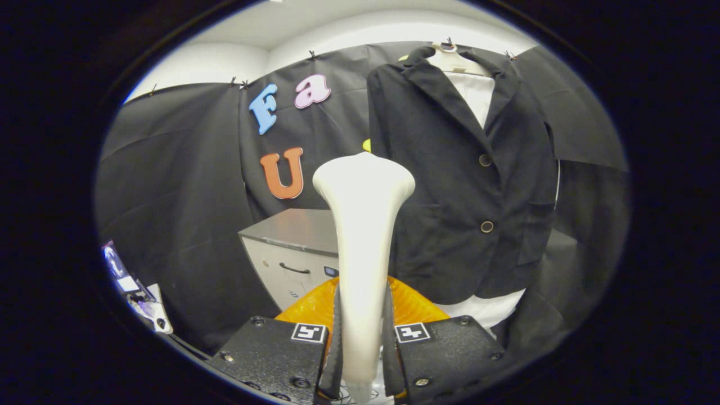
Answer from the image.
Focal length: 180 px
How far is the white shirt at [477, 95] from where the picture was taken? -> about 0.233 m
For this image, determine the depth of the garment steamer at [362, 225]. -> about 0.124 m
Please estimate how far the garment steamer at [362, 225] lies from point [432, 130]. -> about 0.247 m
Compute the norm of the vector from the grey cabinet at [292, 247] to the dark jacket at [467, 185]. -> about 0.441 m
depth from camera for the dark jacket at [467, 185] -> about 0.268 m
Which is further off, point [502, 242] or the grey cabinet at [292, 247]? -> the grey cabinet at [292, 247]
